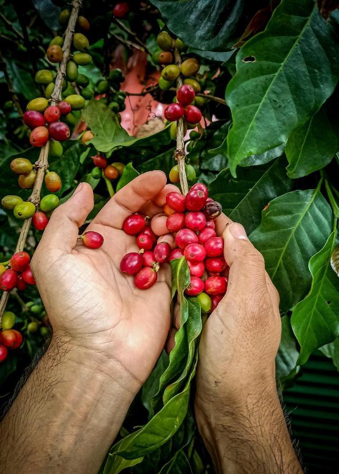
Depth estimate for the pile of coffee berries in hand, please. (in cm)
31.4
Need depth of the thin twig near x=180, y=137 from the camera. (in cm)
32.8
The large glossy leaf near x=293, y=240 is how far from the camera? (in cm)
33.2
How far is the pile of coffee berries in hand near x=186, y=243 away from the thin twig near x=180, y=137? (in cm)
7.7
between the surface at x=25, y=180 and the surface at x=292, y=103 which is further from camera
surface at x=25, y=180
